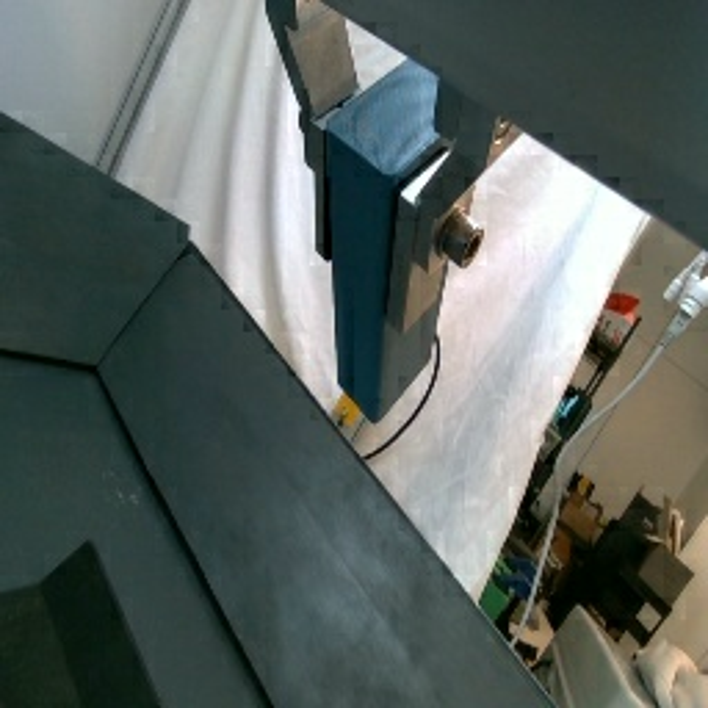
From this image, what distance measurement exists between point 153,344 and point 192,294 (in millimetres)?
87

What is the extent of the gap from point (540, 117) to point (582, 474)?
18.365ft

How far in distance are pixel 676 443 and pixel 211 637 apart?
5.474 m

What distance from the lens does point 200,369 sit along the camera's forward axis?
58.4 cm

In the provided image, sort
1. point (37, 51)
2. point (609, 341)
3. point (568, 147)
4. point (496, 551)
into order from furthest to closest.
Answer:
1. point (609, 341)
2. point (37, 51)
3. point (496, 551)
4. point (568, 147)

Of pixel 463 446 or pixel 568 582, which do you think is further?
pixel 568 582

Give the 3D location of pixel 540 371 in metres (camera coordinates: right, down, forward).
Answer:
(0.220, 0.013, 0.486)

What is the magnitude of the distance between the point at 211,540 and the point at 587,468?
5.294 metres

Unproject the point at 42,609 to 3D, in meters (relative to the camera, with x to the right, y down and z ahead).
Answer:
(-0.226, 0.142, 0.320)

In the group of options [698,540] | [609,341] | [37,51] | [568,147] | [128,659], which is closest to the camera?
[568,147]

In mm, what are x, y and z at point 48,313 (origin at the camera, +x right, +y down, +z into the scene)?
(-363, -40, 524)

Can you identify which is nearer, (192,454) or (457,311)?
(192,454)

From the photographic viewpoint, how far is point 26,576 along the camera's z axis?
1.106ft

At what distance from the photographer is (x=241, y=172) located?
0.824m

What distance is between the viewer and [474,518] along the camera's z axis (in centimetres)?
48.6

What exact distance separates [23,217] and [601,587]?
468.1cm

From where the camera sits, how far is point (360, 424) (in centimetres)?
62.6

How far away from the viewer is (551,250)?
0.529 m

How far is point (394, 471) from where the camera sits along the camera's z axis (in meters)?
0.606

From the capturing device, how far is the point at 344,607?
1.453 ft

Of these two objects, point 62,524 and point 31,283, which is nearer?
point 62,524

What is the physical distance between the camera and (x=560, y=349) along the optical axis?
1.576 feet

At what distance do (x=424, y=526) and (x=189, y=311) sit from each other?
40.2cm
